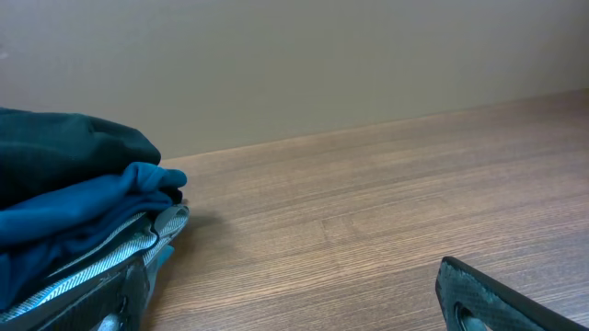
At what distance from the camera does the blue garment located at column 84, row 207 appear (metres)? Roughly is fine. about 0.24 m
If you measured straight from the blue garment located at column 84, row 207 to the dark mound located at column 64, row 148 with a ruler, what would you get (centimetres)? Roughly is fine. about 5 cm
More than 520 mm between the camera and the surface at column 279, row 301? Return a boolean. false
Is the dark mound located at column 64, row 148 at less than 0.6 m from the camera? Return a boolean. true
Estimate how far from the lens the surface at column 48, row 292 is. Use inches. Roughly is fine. about 9 in
